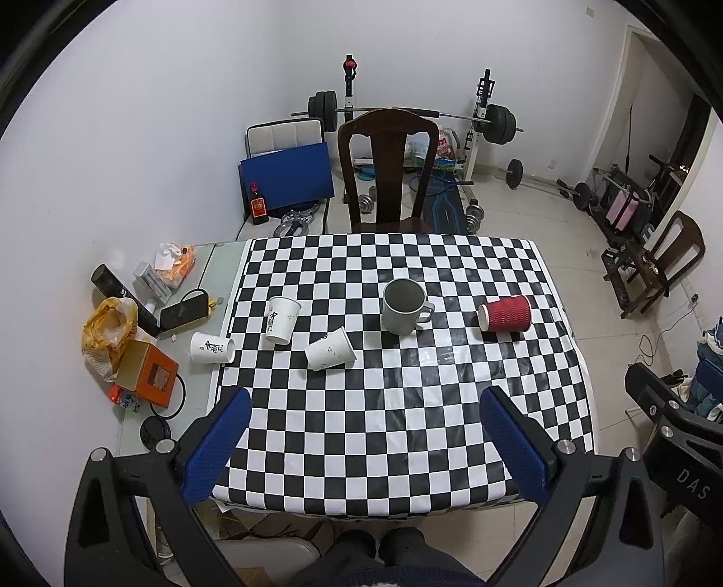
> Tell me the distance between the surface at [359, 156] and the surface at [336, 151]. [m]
0.229
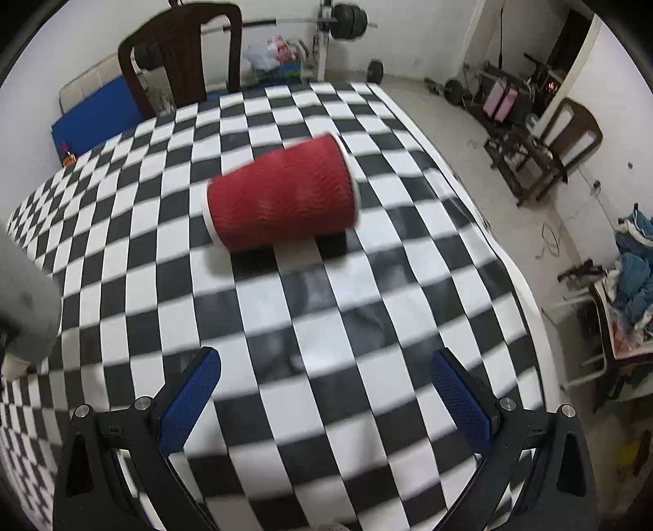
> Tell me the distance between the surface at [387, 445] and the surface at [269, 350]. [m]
0.125
